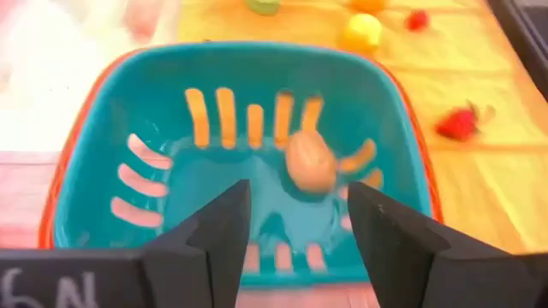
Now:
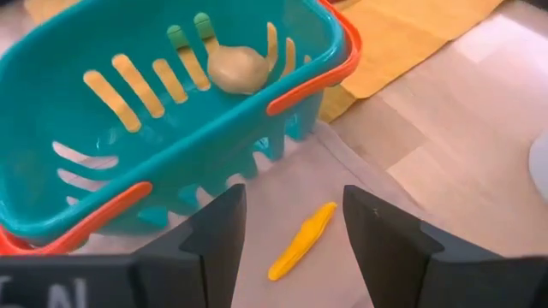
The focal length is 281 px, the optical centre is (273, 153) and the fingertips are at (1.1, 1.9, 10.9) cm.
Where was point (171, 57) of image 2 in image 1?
[268, 109]
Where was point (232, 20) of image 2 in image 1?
[340, 115]
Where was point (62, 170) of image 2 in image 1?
[123, 164]
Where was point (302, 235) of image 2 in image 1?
out of view
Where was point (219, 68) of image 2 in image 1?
[303, 149]
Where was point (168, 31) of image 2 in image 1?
[279, 90]
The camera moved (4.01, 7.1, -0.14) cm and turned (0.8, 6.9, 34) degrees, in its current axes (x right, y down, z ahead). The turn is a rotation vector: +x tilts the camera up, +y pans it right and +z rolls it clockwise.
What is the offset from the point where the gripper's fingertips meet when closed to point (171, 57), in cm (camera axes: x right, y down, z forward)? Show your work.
Match in image 1: (268, 109)
Lens distortion: small
Corrected for the turn = (268, 109) rotated by (-0.8, -6.9, -34) degrees = (213, 132)
Shift in y = 132 - 57 = 75 px
Pixels from centre = 132 - 153 = -21 px
Depth = (focal length * move down - pixels from centre * move ahead) / shift = (281 * 7.1 - (-21) * (-0.14)) / 75 = (1995.1 - 2.94) / 75 = 1992.16 / 75 = 26.6 cm
Right of the camera = (x - centre x) * depth / focal length = (171 - 273) * 26.6 / 281 = -9.7 cm
Down from the camera = (y - centre y) * depth / focal length = (57 - 153) * 26.6 / 281 = -9.1 cm
Offset = (right, down, depth) - fingertips = (-9.7, -9.1, 26.6) - (1.1, 1.9, 10.9) = (-10.8, -11.0, 15.7) cm
Between the fingers? no
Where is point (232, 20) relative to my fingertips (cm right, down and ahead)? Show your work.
Match in image 1: (340, 115)
Lens distortion: small
Corrected for the turn = (340, 115) rotated by (-0.8, -6.9, -34) degrees = (276, 99)
Shift in y = 99 - 20 = 79 px
Pixels from centre = 99 - 153 = -54 px
Depth = (focal length * move down - pixels from centre * move ahead) / shift = (281 * 7.1 - (-54) * (-0.14)) / 79 = (1995.1 - 7.56) / 79 = 1987.54 / 79 = 25.2 cm
Right of the camera ≈ -3.7 cm
Down from the camera ≈ -12.1 cm
Offset = (right, down, depth) - fingertips = (-3.7, -12.1, 25.2) - (1.1, 1.9, 10.9) = (-4.8, -14.0, 14.3) cm
Between the fingers? no
